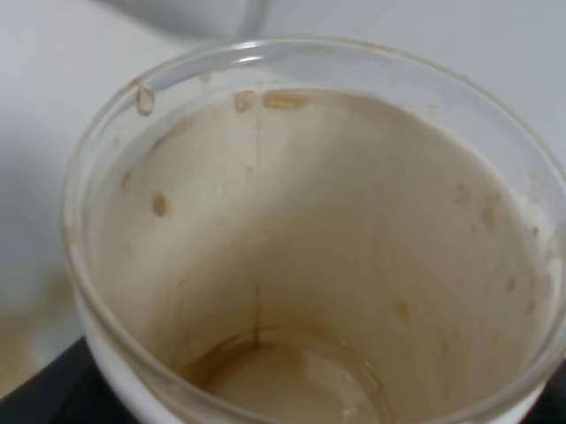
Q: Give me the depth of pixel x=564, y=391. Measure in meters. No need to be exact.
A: Estimated at 0.09 m.
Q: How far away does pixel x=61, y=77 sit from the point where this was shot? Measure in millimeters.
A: 322 mm from the camera.
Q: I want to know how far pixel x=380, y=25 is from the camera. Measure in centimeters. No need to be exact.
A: 39 cm.
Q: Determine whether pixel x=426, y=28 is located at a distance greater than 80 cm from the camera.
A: No
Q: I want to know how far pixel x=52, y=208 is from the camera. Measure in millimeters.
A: I'd estimate 288 mm.
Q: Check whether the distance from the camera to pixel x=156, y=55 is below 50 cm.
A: Yes
